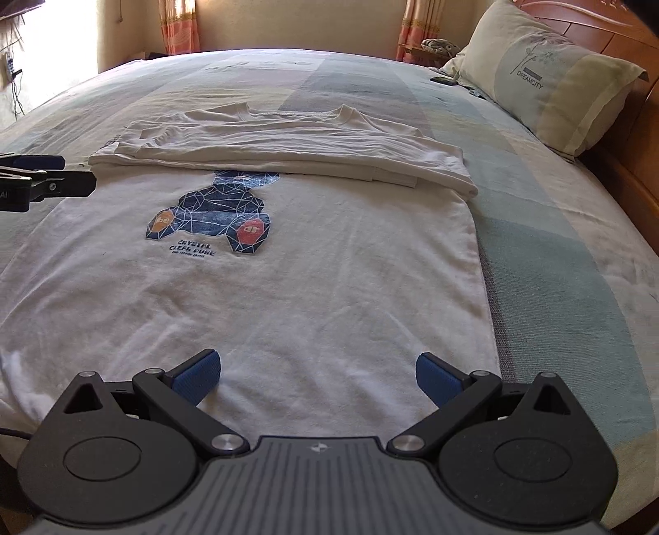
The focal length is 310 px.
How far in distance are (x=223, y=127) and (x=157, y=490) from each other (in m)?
0.398

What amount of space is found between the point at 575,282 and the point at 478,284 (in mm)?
129

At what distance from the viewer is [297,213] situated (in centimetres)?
23.8

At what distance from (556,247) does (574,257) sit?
1.07 inches

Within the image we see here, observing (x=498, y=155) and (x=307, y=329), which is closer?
(x=307, y=329)

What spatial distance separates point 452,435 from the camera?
6.1cm

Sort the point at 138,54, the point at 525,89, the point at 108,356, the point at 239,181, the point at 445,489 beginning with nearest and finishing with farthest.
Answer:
the point at 445,489
the point at 108,356
the point at 239,181
the point at 525,89
the point at 138,54

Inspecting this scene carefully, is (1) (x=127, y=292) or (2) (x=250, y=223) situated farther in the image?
(2) (x=250, y=223)

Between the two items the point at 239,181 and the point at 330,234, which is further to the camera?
the point at 239,181

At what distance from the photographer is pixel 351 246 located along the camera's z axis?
219 millimetres

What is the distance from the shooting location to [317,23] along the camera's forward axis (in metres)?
1.711

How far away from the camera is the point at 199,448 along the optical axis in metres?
0.057

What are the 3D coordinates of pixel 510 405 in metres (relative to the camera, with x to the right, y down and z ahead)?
(0.059, 0.038, 0.076)

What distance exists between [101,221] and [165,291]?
121 millimetres

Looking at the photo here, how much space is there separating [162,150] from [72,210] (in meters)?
0.120

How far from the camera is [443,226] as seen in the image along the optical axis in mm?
243

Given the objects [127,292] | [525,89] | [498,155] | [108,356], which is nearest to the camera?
[108,356]

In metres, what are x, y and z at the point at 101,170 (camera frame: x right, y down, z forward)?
(-0.256, -0.133, 0.275)

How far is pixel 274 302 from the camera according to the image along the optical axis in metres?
0.183

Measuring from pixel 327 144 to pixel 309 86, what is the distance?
13.14 inches

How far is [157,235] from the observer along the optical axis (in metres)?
0.212

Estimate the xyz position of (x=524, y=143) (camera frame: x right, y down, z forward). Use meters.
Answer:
(0.417, -0.285, 0.472)

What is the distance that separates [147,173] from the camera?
277 mm
